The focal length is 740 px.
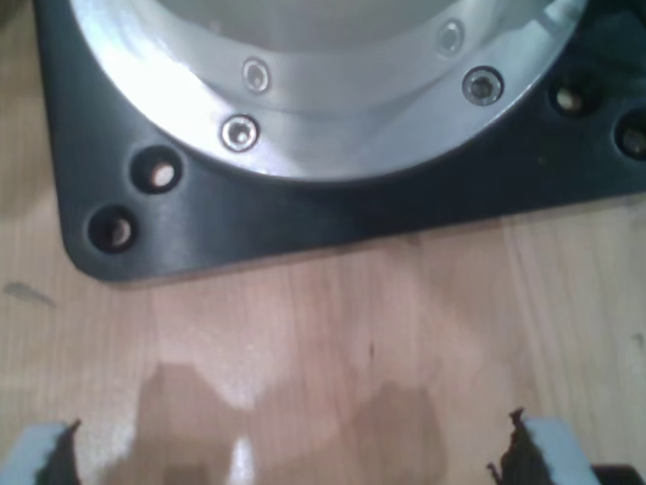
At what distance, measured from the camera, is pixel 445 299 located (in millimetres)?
172

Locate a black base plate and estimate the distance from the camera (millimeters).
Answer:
(283, 229), 171 millimeters

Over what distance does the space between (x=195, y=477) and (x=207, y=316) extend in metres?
0.037

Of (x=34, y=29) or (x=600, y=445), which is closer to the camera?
(x=600, y=445)

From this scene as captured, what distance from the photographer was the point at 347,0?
0.120m

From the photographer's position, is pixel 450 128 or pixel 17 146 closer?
pixel 450 128

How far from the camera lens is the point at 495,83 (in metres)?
0.161

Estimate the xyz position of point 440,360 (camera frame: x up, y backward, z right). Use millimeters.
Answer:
(-27, -171, 27)

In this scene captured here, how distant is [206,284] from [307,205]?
3.1 cm

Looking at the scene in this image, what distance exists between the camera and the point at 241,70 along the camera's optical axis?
6.01 inches

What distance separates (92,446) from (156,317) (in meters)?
0.033

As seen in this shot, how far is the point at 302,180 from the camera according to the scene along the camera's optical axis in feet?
0.533

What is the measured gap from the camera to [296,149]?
16.2 cm

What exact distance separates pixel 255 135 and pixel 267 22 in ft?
0.130

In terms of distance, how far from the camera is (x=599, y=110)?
170mm

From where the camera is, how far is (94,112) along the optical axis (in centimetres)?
17.6

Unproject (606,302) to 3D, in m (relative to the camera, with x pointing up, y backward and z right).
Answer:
(-0.014, -0.170, 0.064)
